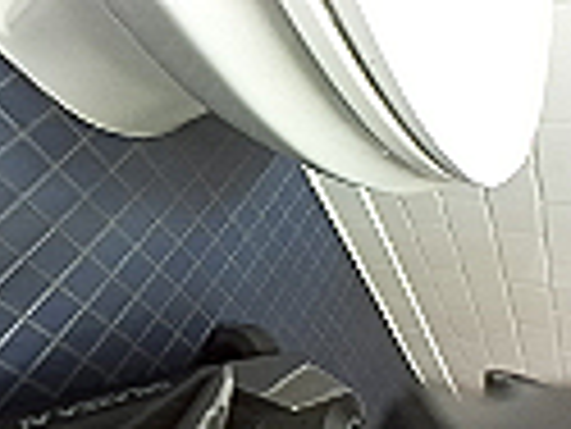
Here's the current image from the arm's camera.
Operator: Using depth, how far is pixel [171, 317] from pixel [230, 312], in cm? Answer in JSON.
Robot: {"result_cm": 13}
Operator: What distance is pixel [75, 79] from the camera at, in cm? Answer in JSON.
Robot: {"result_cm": 46}
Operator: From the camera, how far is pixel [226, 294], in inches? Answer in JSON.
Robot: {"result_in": 28}
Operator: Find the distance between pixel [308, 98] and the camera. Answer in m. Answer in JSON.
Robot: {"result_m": 0.22}
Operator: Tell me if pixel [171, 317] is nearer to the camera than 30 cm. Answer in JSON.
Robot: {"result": false}
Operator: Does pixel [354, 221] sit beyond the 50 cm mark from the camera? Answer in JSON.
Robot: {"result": true}
